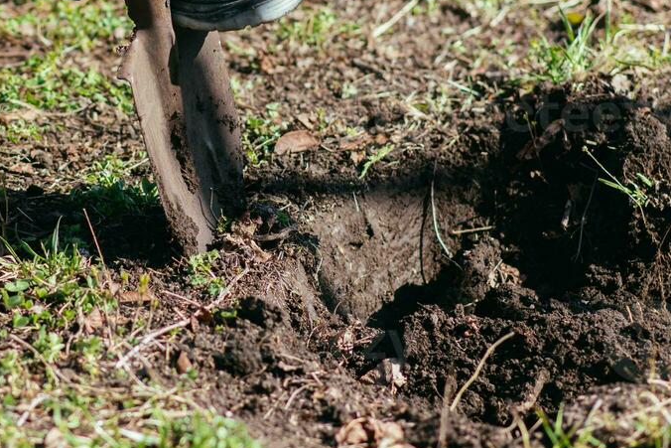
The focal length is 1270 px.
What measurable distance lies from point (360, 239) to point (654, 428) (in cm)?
83

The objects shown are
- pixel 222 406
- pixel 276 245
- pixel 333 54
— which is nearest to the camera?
pixel 222 406

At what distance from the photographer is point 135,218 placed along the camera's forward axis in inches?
105

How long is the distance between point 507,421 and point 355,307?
502 mm

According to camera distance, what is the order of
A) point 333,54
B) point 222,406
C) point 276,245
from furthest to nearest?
point 333,54 → point 276,245 → point 222,406

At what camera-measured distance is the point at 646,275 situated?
2813 mm

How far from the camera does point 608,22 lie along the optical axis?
3470 millimetres

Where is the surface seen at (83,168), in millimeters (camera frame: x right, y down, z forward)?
(-573, -125, 2866)

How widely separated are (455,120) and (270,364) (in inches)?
38.2

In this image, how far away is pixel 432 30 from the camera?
348 cm

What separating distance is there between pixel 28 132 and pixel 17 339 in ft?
2.65

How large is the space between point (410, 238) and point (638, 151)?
1.72ft

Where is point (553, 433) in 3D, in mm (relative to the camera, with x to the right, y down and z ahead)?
(366, 355, 2257)

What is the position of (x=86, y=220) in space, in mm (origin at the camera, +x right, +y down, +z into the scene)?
(-519, -7, 2635)

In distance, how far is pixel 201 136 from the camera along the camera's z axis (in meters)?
2.67

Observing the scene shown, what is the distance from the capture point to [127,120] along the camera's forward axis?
3.05 meters

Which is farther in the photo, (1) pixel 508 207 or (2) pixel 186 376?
(1) pixel 508 207

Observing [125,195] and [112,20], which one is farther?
[112,20]

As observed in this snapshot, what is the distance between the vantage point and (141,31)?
2.46m

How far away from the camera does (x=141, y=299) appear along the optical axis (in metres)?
2.44

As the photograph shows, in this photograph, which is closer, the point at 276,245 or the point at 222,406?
the point at 222,406

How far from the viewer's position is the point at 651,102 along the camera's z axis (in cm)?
312

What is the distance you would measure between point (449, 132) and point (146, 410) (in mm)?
1179
